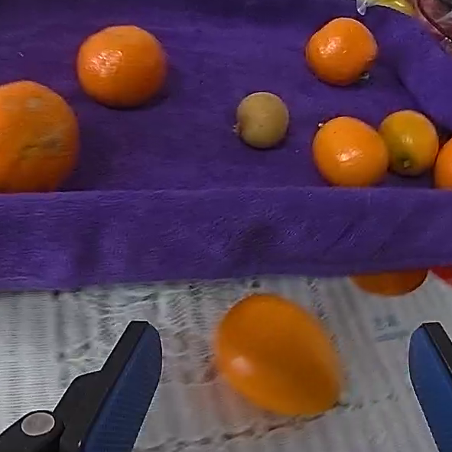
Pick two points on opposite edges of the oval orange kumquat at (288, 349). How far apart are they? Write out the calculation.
Physical span ≈ 3.3 cm
Opposite edges: (246, 402), (316, 316)
Span in the image = √((316 - 246)² + (402 - 316)²) = 111 px
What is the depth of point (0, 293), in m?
0.13
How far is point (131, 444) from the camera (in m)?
0.09
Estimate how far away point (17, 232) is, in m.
0.12
